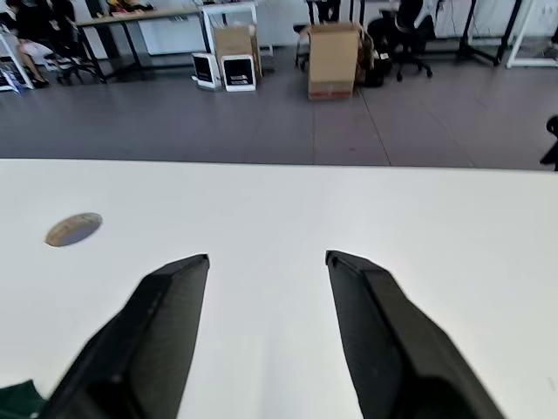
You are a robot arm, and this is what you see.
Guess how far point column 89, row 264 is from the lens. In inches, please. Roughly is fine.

About 11 in.

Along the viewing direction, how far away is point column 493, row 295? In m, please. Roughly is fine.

About 0.22 m.

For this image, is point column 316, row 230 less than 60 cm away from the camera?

Yes.

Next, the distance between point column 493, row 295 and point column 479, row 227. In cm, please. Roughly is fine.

About 8 cm.

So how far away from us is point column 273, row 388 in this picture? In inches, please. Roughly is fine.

About 7 in.

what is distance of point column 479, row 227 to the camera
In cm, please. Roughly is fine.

About 27 cm.

